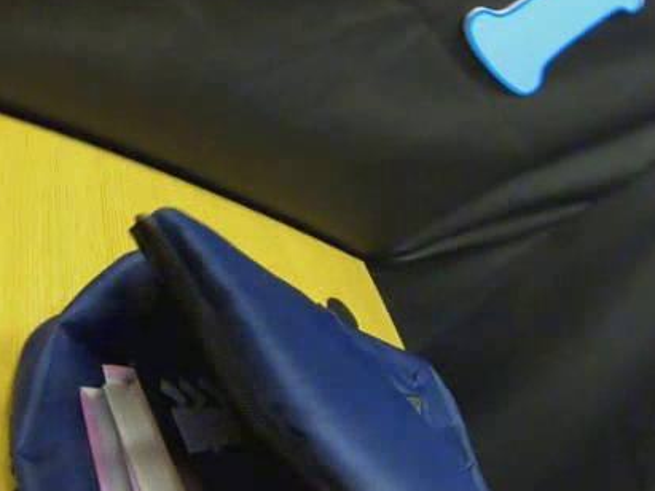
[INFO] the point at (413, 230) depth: 72.5 cm
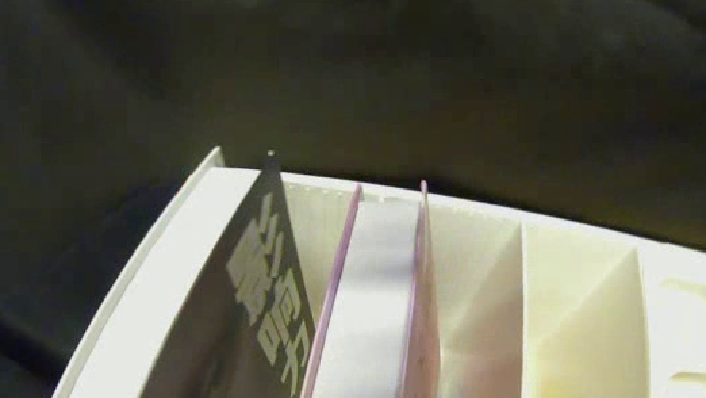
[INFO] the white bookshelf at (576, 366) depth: 27.9 cm
